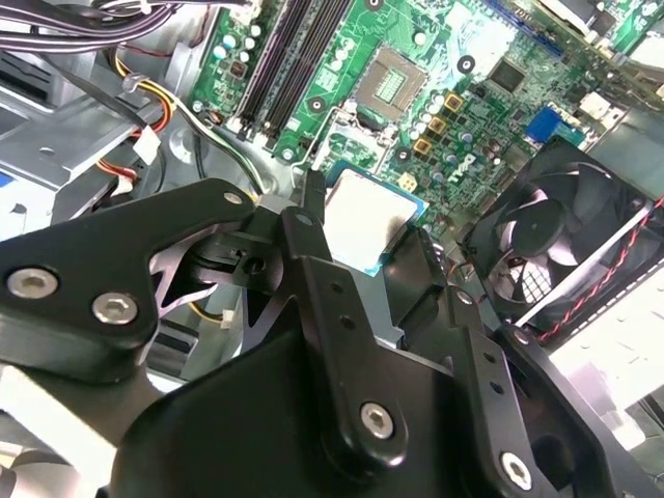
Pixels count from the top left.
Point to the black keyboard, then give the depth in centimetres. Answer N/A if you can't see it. N/A
Please give distance of the black fan near (550, 244) from pixel (263, 153). (Unit: centimetres)
Answer N/A if you can't see it. 21.2 cm
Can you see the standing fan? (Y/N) N
